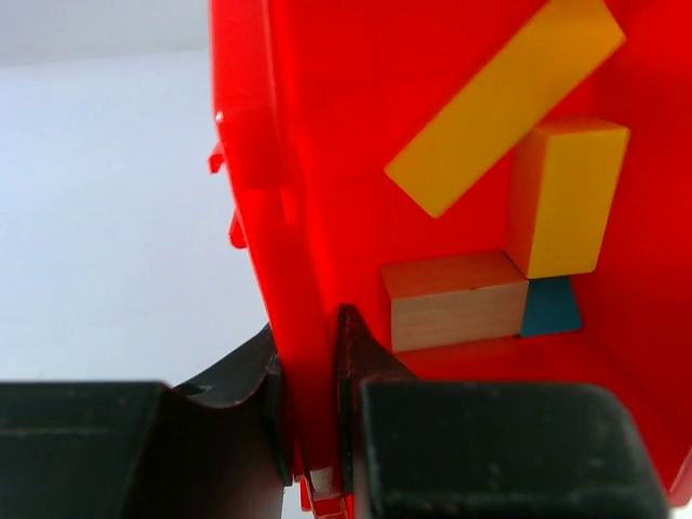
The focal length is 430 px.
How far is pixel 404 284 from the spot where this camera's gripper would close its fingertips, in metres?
0.053

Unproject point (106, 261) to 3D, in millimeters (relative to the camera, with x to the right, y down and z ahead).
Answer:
(-259, -3, 471)

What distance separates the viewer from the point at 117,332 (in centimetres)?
47.3

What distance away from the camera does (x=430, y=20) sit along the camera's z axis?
0.498ft

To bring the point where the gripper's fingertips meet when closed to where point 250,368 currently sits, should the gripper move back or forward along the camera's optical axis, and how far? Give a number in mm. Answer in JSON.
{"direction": "back", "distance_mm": 63}

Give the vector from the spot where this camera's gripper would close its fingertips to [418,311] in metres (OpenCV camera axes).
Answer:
(0.041, 0.004, 0.038)

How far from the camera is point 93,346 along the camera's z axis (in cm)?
46.6

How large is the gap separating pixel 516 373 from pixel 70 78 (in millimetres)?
532

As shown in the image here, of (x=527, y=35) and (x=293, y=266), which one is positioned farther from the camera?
(x=527, y=35)

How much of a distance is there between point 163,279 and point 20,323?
15.0cm

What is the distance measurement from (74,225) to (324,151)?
0.408 meters

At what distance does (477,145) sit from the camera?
6.47 inches

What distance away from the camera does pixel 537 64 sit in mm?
155

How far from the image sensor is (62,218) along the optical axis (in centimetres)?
46.0

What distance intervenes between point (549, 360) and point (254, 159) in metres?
0.179

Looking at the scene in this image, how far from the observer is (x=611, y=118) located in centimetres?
16.7

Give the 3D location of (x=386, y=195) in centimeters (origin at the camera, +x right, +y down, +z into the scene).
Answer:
(2.1, -2.9, 18.1)

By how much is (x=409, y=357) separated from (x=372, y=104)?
0.112 meters

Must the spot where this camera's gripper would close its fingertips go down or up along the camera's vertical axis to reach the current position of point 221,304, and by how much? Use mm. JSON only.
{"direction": "down", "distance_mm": 32}

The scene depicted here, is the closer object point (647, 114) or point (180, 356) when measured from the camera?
point (647, 114)

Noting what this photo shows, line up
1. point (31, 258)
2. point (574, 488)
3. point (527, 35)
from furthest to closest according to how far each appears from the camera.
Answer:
1. point (31, 258)
2. point (527, 35)
3. point (574, 488)

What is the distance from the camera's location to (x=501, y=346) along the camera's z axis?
19.6 cm

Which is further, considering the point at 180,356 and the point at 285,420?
the point at 180,356

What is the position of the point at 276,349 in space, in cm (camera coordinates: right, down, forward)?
(-1.4, 2.0, 9.7)

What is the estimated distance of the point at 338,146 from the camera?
0.170 meters

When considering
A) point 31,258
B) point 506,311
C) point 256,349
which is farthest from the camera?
point 31,258

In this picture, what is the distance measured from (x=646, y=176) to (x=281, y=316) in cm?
15.8
